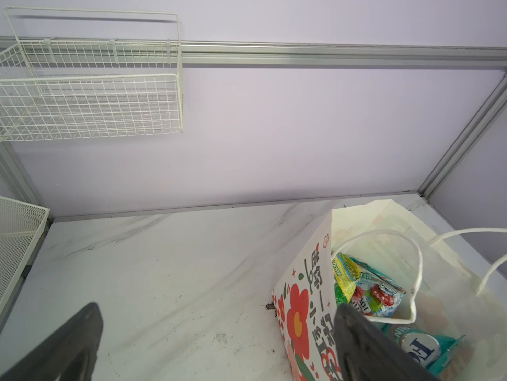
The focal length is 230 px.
the teal-red packet near x=376, y=295 along-axis offset from the jaw tips (centimetres): 16.9
the teal-red packet near x=376, y=295 sideways distance from gripper (centimetres): 22.9 right
measured fingertip distance to the green-yellow packet near x=344, y=278 (centimetres): 30.1
